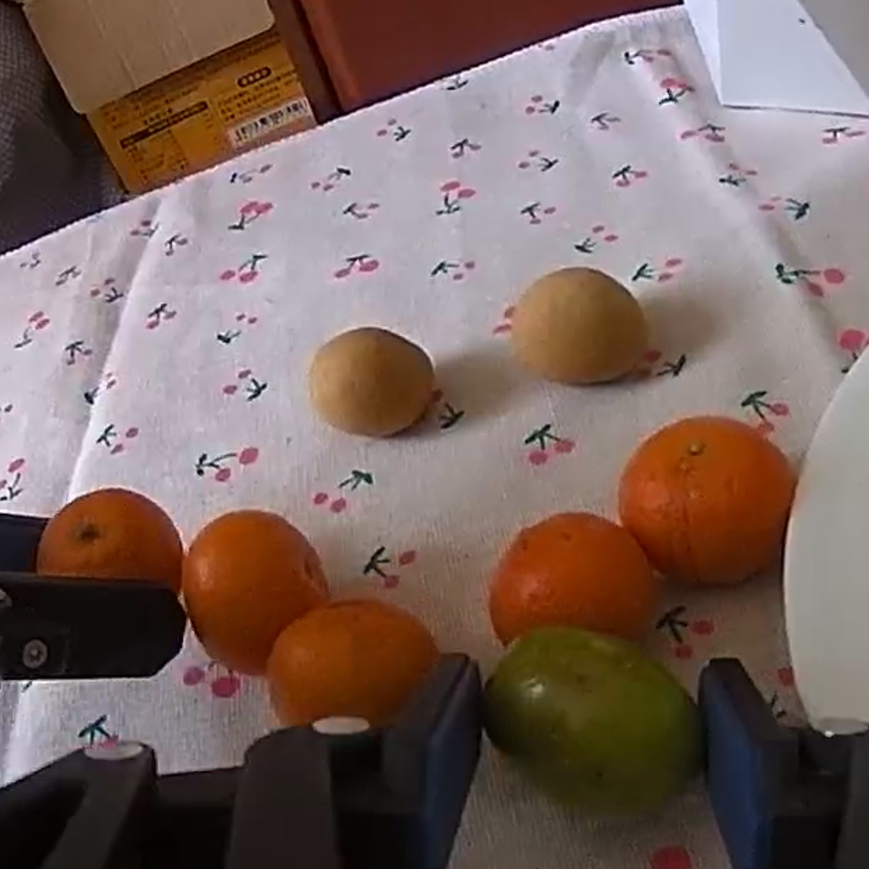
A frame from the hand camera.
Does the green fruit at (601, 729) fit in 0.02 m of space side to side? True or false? False.
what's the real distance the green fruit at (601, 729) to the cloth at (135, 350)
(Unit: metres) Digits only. 0.224
